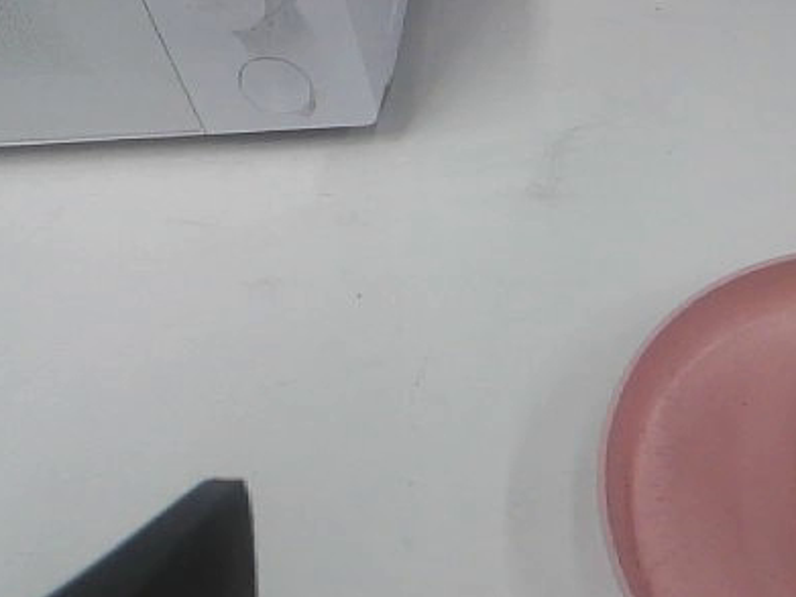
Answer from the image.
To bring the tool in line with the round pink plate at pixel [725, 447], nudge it right.
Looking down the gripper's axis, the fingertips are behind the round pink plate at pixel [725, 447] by 24.3 cm.
